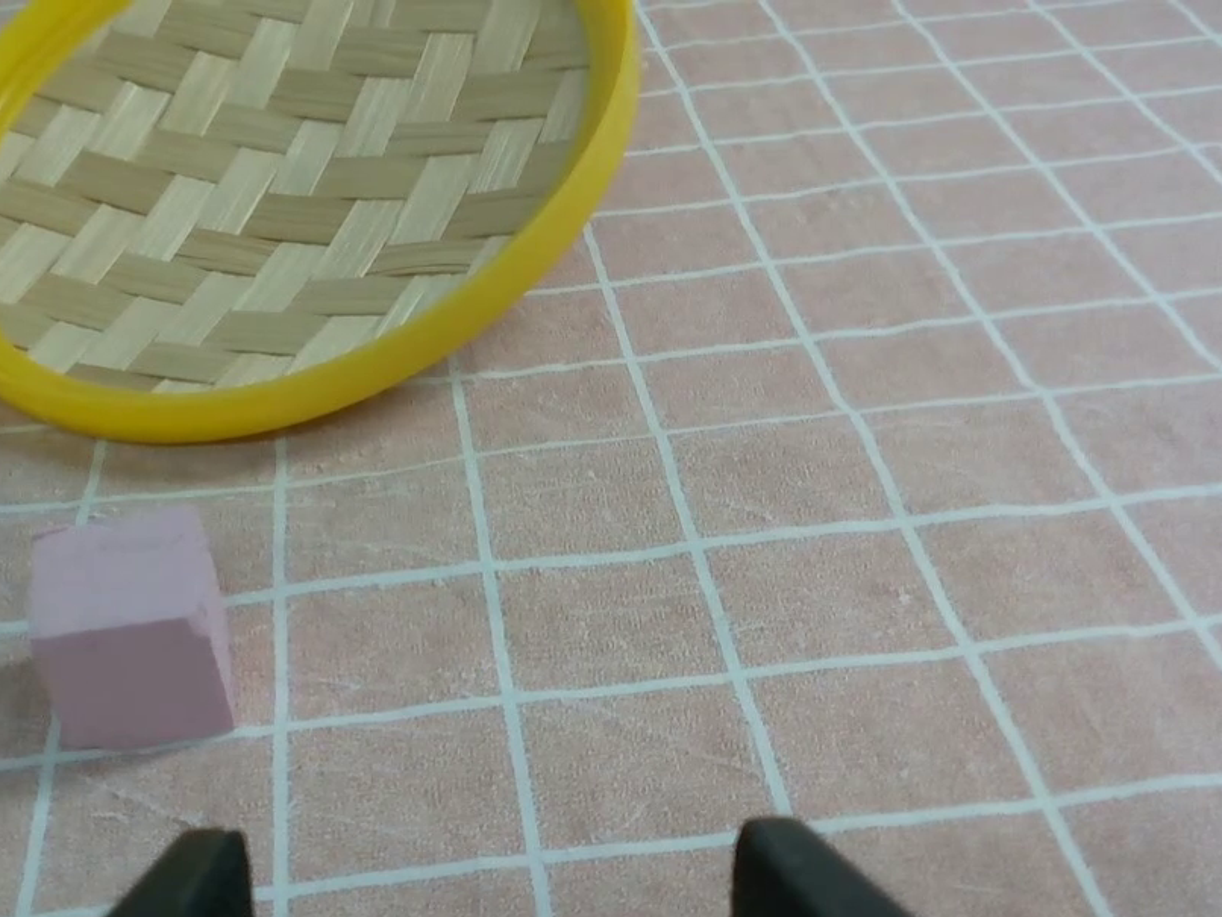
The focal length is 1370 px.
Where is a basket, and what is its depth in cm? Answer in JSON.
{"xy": [250, 191], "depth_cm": 42.6}
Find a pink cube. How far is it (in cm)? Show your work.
Pixel: (129, 608)
Edge pixels: (110, 522), (148, 746)
Size in the image = sqrt((148 - 110)^2 + (746 - 522)^2) = 227 px
Physical size: about 4.8 cm
Depth = focal length * physical size / size in the image = 1370 * 4.8 / 227 = 29.0 cm
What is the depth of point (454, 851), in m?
0.26
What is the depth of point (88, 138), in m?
0.45
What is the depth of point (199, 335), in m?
0.39
